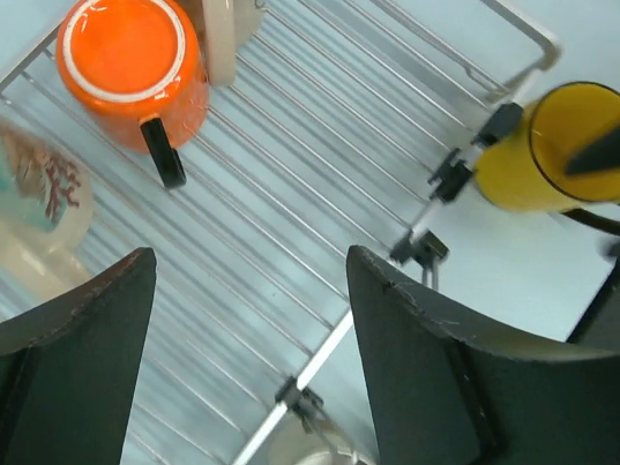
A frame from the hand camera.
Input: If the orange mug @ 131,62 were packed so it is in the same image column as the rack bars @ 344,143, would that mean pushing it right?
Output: yes
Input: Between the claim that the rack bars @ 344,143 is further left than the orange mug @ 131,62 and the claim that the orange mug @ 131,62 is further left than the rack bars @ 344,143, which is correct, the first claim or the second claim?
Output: the second claim
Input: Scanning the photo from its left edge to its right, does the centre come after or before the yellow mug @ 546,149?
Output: before
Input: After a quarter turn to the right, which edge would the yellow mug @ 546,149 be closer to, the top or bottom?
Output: bottom
